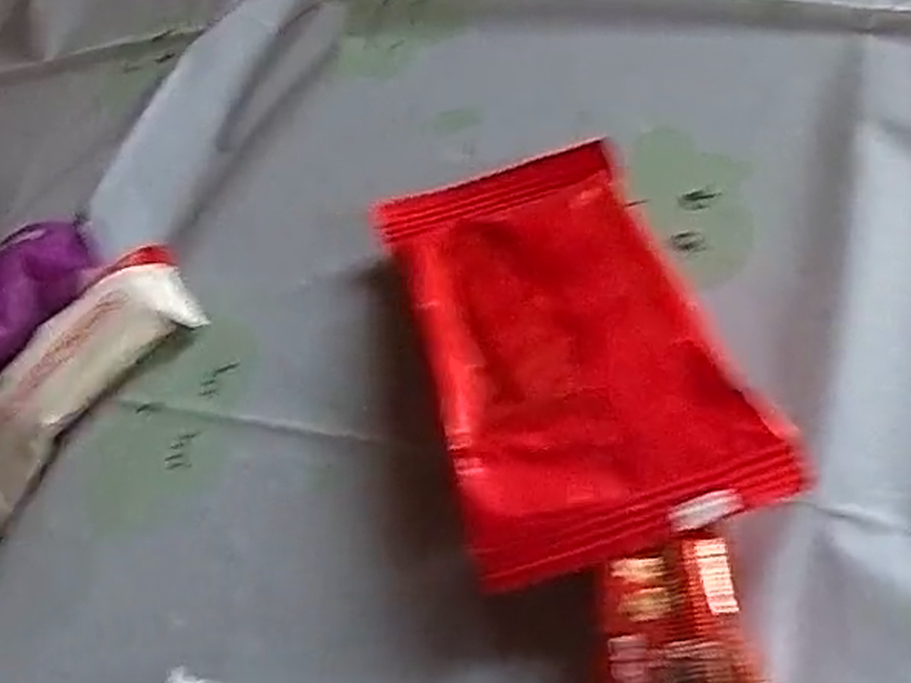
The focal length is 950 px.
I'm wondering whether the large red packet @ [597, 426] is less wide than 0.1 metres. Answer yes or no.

yes

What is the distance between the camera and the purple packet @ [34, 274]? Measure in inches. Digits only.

9.2

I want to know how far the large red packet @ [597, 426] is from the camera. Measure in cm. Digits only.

17.7

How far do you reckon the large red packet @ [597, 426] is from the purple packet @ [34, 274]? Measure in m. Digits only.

0.174

